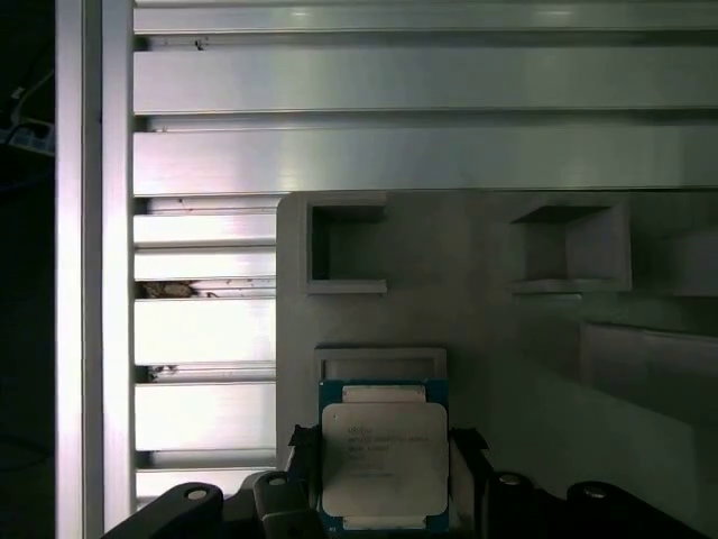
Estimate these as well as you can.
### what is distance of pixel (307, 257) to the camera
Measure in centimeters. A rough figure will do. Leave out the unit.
17

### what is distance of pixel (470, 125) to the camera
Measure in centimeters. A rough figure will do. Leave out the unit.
22

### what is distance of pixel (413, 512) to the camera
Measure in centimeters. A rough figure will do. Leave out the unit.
14

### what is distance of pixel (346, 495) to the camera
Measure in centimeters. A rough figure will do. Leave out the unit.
14

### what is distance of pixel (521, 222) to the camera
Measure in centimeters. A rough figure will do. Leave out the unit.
20

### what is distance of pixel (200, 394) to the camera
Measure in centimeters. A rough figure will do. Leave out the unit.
21

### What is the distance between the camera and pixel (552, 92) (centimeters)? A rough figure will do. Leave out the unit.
21

